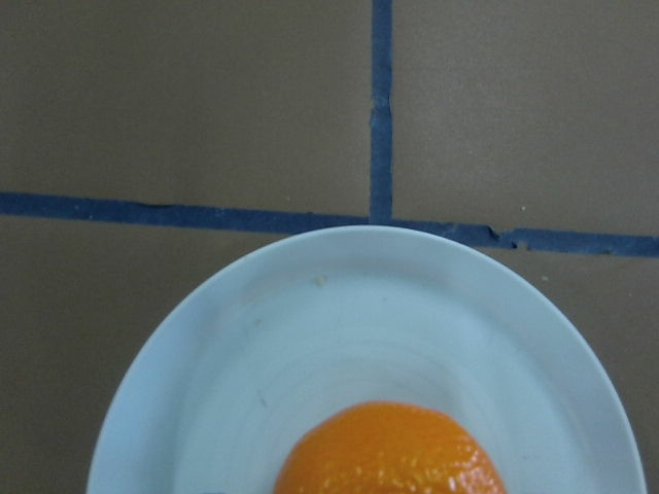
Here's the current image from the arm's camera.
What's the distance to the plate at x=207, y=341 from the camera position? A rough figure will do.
18 cm.
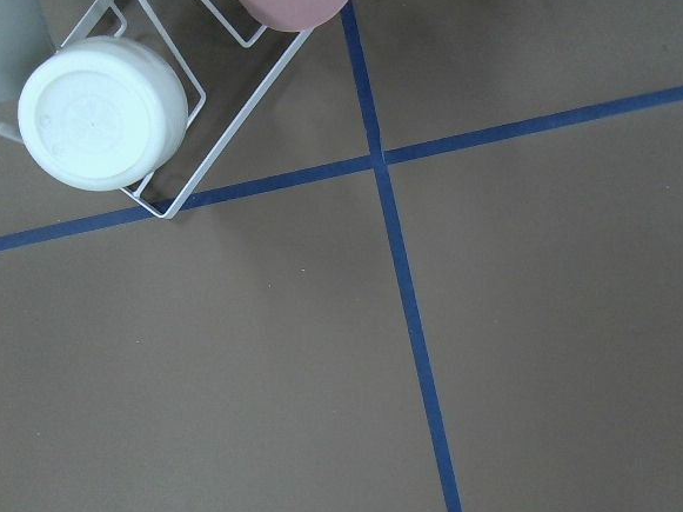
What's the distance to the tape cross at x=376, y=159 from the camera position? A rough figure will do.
38 cm.
